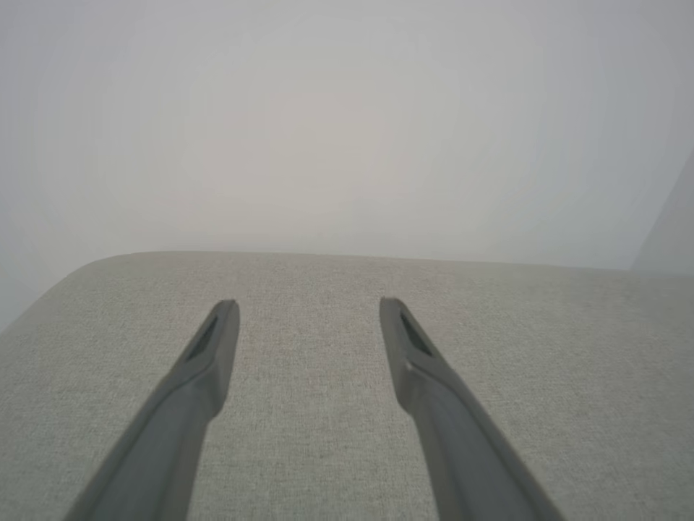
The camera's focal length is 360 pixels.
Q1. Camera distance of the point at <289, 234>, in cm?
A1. 66.5

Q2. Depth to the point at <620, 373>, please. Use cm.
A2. 31.2

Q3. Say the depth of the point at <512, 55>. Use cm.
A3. 56.0

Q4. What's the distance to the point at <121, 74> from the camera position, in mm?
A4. 500

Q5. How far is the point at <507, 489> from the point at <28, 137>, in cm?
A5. 75.9

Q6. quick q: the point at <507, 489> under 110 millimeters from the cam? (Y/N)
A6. Y.

